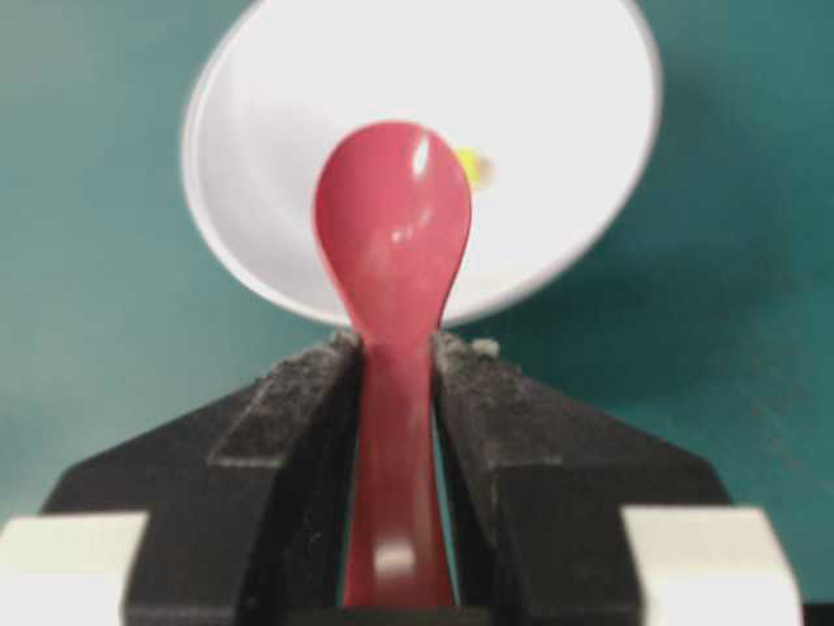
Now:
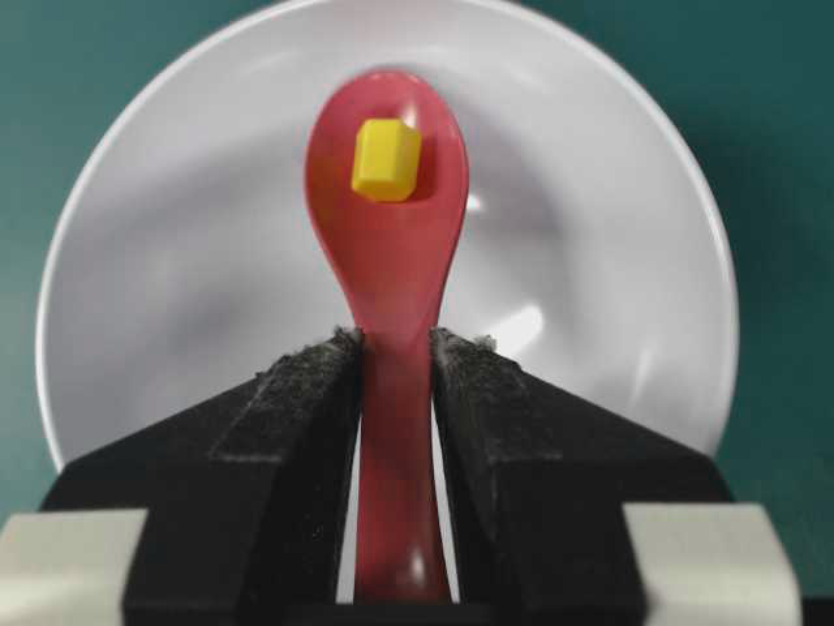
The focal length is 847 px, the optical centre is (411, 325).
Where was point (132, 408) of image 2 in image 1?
[239, 185]
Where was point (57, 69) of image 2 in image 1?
[189, 33]
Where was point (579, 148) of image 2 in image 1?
[557, 24]
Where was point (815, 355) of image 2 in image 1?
[742, 189]
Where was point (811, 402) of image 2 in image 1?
[741, 221]
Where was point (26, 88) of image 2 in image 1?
[166, 45]
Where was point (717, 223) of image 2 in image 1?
[643, 33]
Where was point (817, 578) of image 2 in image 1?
[751, 342]
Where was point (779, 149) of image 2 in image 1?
[710, 58]
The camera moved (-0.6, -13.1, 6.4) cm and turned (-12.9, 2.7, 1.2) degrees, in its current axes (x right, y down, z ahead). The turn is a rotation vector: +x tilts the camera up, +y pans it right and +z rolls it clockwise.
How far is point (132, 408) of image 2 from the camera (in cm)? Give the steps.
Match in image 1: (239, 185)
Lens distortion: small
Corrected for the turn = (239, 185) rotated by (12.9, -2.7, -1.2) degrees = (179, -21)
Parallax in y = -21 - 408 = -429 px
Pixels from centre = -21 - 325 = -346 px
Depth = (focal length * move down - pixels from centre * move ahead) / parallax = (847 * (-13.1) - (-346) * 6.4) / (-429) = (-11095.7 - (-2214.4)) / (-429) = -8881.3 / (-429) = 20.7 cm
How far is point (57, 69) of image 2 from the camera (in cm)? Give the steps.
Match in image 1: (189, 33)
Lens distortion: small
Corrected for the turn = (189, 33) rotated by (12.9, -2.7, -1.2) degrees = (108, -203)
Parallax in y = -203 - 69 = -272 px
Pixels from centre = -203 - 325 = -528 px
Depth = (focal length * move down - pixels from centre * move ahead) / parallax = (847 * (-13.1) - (-528) * 6.4) / (-272) = (-11095.7 - (-3379.2)) / (-272) = -7716.5 / (-272) = 28.4 cm
